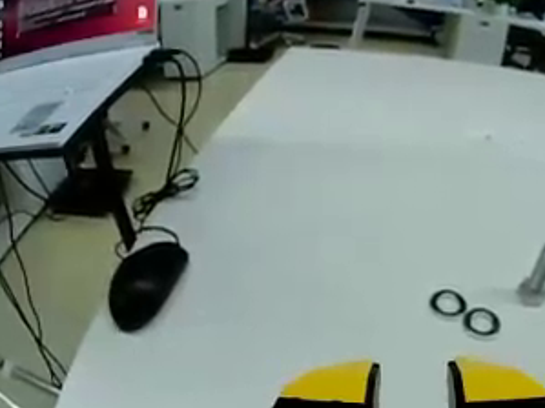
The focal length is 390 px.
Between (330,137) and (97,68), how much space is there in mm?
393

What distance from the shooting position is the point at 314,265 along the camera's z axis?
0.400 m

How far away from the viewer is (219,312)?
1.187 feet

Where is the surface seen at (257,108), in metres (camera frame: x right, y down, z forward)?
(-0.035, -0.190, 0.769)

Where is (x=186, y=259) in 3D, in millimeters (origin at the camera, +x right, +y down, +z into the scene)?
(-96, 59, 413)

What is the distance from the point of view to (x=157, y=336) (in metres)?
0.344

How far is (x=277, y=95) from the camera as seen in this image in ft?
2.711

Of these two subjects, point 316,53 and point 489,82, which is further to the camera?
point 316,53

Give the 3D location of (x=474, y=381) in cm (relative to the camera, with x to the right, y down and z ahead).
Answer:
(4.8, 4.7, 8.1)

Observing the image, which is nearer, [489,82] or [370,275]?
[370,275]

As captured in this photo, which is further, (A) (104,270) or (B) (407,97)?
(A) (104,270)

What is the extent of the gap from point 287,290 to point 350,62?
0.848 meters

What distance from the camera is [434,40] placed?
414.3 centimetres

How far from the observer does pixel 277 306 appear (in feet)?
1.182

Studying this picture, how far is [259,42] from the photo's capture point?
4.048 meters

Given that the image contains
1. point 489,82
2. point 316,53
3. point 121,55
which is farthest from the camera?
point 316,53

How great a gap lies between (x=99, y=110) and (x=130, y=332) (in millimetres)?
222

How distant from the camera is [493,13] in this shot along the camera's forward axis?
2.479m

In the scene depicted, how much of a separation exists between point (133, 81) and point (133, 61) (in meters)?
0.034

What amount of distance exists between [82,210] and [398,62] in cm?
185.5

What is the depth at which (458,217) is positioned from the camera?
438mm

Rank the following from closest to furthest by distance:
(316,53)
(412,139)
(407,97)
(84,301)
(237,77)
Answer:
(412,139)
(407,97)
(316,53)
(84,301)
(237,77)

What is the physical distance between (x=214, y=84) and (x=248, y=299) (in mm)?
3260
